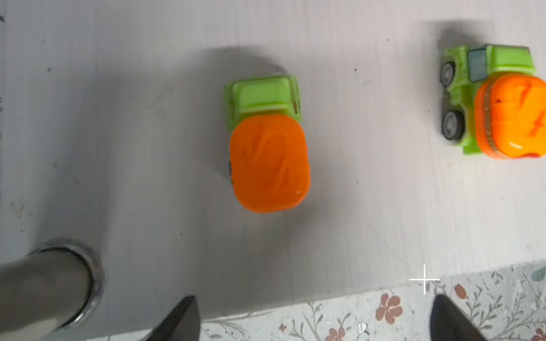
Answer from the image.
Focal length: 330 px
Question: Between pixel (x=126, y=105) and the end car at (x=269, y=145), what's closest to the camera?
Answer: the end car at (x=269, y=145)

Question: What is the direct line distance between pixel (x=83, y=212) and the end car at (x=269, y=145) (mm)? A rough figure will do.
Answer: 78 mm

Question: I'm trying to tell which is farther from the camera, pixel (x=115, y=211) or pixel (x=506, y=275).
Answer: pixel (x=506, y=275)

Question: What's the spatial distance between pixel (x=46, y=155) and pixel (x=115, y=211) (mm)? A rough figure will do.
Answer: 34 mm

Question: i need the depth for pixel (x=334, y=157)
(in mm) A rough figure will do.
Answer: 141 mm

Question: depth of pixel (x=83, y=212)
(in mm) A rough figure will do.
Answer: 139 mm

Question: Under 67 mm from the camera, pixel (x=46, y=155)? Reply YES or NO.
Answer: NO

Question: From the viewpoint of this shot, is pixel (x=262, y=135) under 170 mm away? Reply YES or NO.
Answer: YES

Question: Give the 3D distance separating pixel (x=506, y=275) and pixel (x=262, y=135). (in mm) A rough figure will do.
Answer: 197 mm

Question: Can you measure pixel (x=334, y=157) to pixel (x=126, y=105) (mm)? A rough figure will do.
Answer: 88 mm

